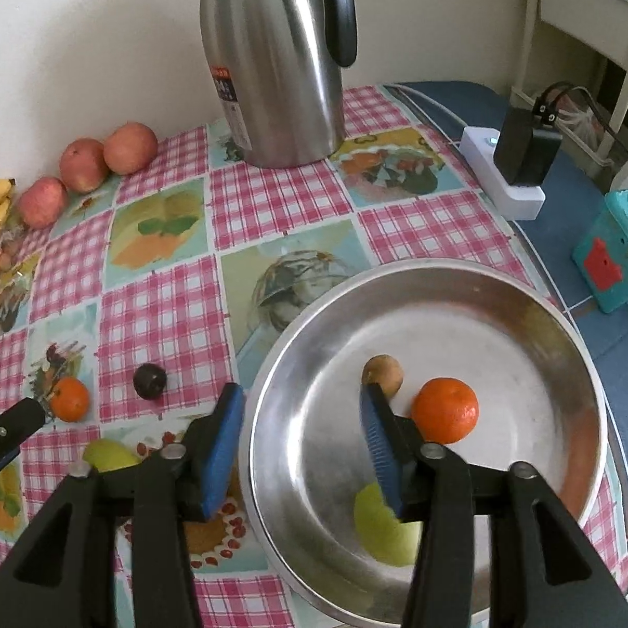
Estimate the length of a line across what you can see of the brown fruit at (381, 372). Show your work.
Physical size ≈ 2.5 cm
Edge pixels: (366, 363), (401, 385)
Size in pixels = √((401 - 366)² + (385 - 363)²) = 41 px
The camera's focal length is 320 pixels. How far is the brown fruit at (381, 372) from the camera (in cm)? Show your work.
Distance = focal length · physical size / size in pixels = 320 · 2.5 / 41 = 19.5 cm
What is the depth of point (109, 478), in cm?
6.7
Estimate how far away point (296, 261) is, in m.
0.249
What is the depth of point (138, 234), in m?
0.291
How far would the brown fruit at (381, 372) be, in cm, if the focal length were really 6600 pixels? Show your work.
Distance = focal length · physical size / size in pixels = 6600 · 2.5 / 41 = 402.4 cm
